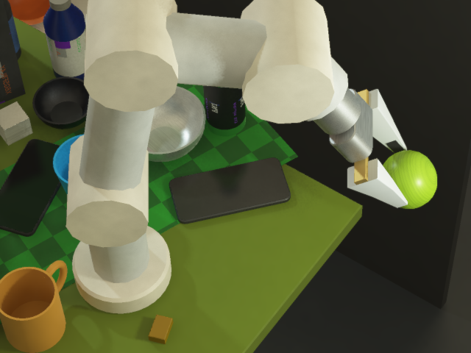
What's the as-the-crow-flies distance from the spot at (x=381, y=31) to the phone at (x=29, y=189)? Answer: 61 centimetres
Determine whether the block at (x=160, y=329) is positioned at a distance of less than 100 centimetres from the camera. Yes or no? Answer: no
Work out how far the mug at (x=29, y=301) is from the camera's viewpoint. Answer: 175 centimetres
